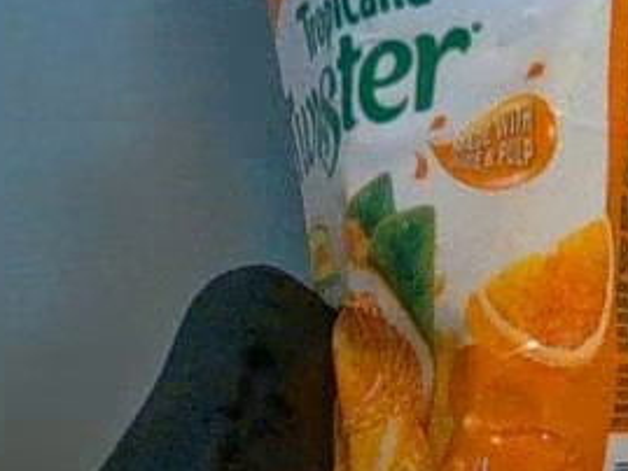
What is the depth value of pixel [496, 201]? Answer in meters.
0.072 m
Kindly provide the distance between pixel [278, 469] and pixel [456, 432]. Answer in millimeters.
13 mm
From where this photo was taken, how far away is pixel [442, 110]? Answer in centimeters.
7.5 cm
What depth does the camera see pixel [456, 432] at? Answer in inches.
2.7 in
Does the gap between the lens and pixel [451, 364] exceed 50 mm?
yes
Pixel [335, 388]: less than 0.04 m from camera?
no
